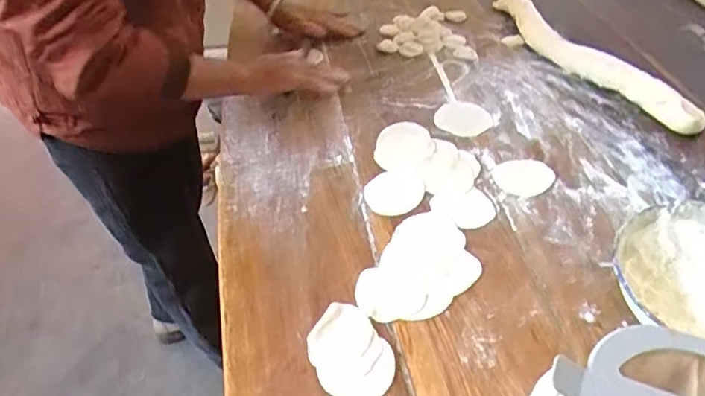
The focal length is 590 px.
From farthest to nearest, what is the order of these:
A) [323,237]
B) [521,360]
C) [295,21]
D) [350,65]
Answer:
[295,21] → [350,65] → [323,237] → [521,360]

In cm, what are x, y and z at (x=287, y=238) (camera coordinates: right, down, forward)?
(-7.7, 4.8, 69.9)

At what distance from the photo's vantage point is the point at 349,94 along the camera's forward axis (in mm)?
928

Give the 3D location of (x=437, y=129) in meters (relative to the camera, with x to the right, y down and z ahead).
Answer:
(0.120, -0.097, 0.837)

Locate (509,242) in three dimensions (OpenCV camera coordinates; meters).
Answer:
(0.177, 0.050, 0.671)

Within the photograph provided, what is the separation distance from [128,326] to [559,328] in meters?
1.285

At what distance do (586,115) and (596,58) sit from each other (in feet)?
0.415

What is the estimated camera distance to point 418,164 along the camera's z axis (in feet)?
2.523

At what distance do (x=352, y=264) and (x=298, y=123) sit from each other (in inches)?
11.45

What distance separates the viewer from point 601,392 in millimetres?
397

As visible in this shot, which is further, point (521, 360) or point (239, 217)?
point (239, 217)

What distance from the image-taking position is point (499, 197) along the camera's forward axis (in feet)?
2.385

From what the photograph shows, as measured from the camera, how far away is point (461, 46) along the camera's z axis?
3.332ft

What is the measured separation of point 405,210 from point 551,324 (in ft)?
0.706

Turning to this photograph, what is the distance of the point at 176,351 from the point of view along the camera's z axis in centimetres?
145.6

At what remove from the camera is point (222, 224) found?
730mm

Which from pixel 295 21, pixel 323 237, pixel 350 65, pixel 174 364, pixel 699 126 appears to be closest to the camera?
pixel 323 237

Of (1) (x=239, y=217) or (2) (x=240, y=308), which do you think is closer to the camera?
(2) (x=240, y=308)

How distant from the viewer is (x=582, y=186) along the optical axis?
735 mm

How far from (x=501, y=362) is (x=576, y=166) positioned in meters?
0.321

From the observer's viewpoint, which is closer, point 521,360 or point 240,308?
point 521,360

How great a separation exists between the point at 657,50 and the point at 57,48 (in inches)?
36.97

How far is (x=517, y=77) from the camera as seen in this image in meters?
0.946
